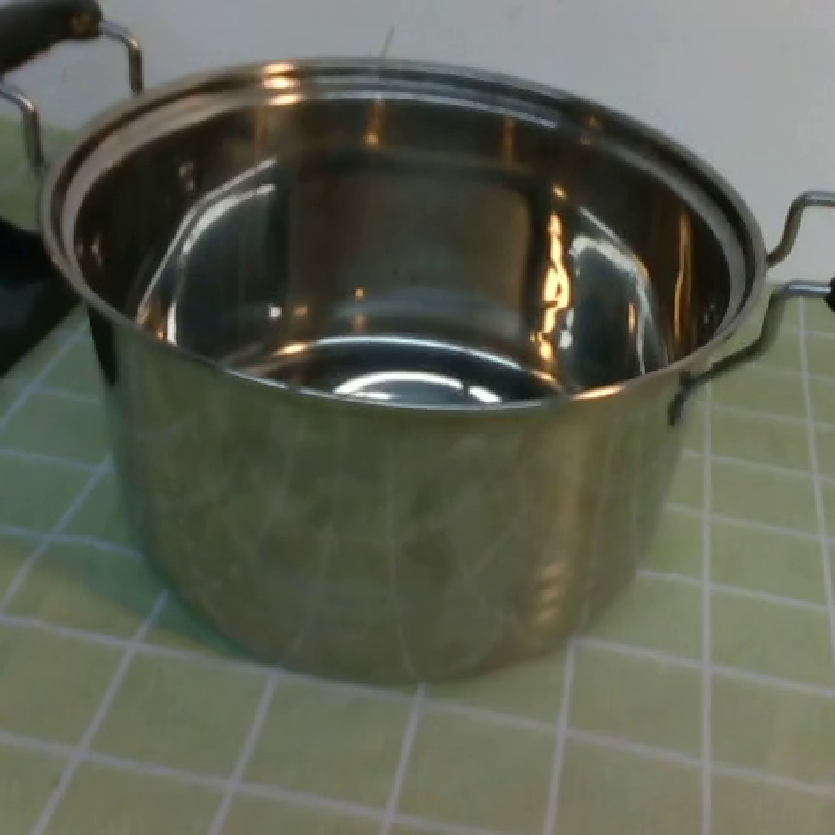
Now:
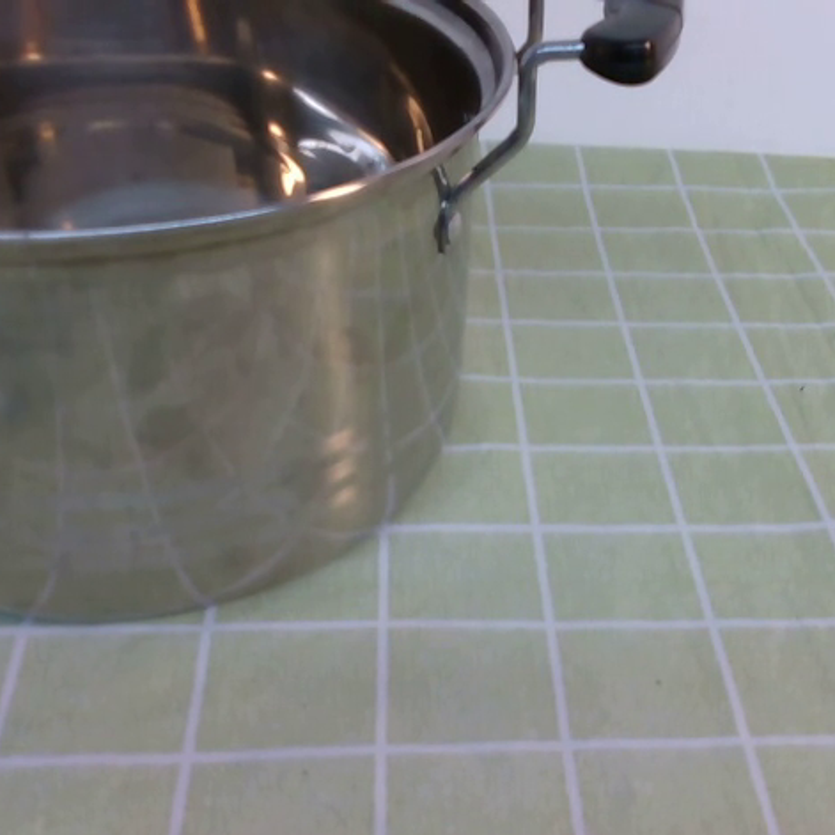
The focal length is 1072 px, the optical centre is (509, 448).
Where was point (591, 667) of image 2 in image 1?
[739, 809]
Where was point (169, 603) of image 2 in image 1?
[390, 675]
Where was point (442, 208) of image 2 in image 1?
[679, 391]
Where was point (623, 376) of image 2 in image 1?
[808, 530]
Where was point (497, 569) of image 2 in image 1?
[667, 698]
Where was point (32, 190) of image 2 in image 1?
[326, 284]
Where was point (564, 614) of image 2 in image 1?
[722, 753]
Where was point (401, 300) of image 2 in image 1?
[631, 464]
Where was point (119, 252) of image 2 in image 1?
[428, 418]
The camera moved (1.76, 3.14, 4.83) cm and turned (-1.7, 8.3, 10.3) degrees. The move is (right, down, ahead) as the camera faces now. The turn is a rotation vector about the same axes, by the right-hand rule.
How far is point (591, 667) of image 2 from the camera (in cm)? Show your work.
Match in image 1: (739, 809)
Lens distortion: small
With the camera's turn undone = (739, 809) rotated by (1.7, -8.3, -10.3) degrees = (635, 734)
Shift in y = 734 − 667 = 67 px
Pixels from centre = 734 − 448 = 286 px
Depth = (focal length × move down − pixels from centre × move ahead) ÷ shift = (1072 × 3.14 − 286 × 4.83) ÷ 67 = (3366.08 − 1381.38) ÷ 67 = 1984.7 ÷ 67 = 29.6 cm
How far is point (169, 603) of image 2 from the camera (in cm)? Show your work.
Match in image 1: (390, 675)
Lens distortion: small
With the camera's turn undone = (390, 675) rotated by (1.7, -8.3, -10.3) degrees = (272, 679)
Shift in x = 272 − 169 = 103 px
Pixels from centre = 272 − 509 = -237 px
Depth = (focal length × move right − pixels from centre × move ahead) ÷ shift = (1072 × 1.76 − (-237) × 4.83) ÷ 103 = (1886.72 − (-1144.71)) ÷ 103 = 3031.43 ÷ 103 = 29.4 cm
